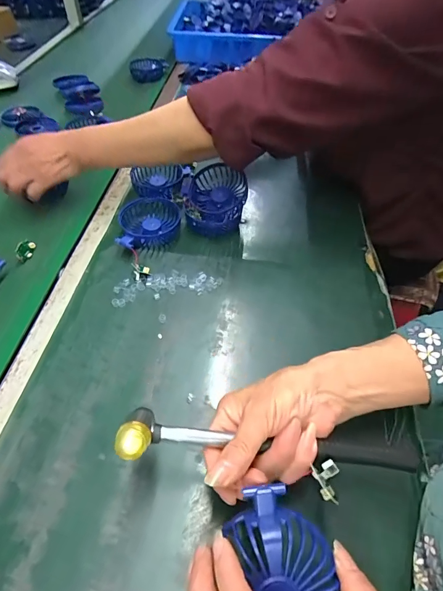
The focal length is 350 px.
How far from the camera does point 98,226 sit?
1.792 ft

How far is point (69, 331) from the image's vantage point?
1.376 ft

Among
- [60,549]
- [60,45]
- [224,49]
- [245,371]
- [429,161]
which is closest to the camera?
[60,549]

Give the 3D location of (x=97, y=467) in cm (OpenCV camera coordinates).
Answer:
(-11.4, 15.9, 32.6)

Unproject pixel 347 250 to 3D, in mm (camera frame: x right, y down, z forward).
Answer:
(186, -67, 521)

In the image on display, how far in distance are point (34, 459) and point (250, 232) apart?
39.8 centimetres

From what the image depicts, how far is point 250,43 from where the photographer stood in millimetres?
926

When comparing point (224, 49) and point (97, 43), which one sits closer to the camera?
point (224, 49)

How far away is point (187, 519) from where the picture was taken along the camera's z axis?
30.8 centimetres

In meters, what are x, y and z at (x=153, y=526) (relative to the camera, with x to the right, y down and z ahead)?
(-0.058, 0.197, 0.301)

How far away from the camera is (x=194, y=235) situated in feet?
1.72

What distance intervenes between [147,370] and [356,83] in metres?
0.40

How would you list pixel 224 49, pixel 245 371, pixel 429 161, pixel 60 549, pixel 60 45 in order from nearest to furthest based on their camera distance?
pixel 60 549 → pixel 245 371 → pixel 429 161 → pixel 224 49 → pixel 60 45

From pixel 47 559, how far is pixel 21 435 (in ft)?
0.36

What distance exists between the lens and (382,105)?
0.44m

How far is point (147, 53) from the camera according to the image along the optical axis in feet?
3.50

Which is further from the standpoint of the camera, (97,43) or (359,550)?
(97,43)

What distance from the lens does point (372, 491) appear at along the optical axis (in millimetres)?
328

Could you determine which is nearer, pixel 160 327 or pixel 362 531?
pixel 362 531

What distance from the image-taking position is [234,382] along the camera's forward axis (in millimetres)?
388

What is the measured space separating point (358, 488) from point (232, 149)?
40.2cm

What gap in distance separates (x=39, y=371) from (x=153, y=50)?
3.460ft

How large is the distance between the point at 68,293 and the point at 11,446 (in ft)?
0.65
